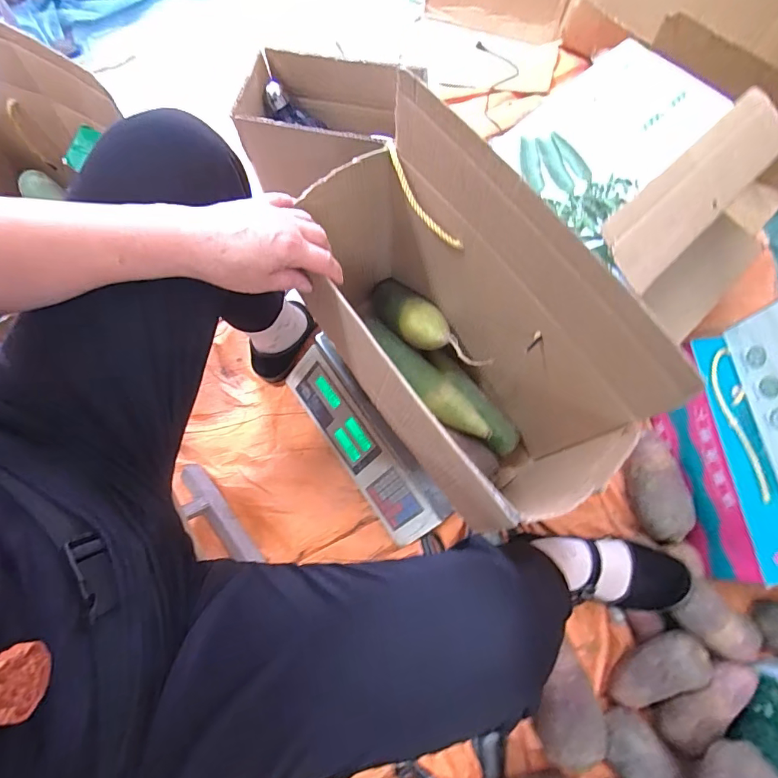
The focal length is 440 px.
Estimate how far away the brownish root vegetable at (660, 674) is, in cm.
58.3
